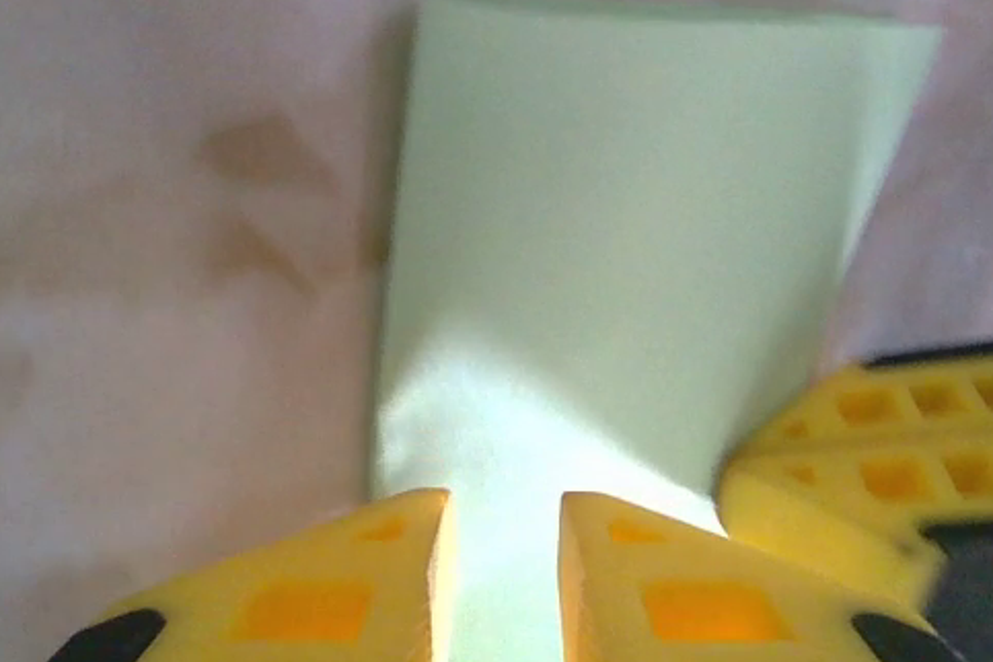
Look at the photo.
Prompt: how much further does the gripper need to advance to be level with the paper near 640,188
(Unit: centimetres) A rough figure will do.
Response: 3 cm.

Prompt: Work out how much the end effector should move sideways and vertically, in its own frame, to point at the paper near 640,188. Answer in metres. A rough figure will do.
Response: Right: 0.02 m, up: 0.03 m.

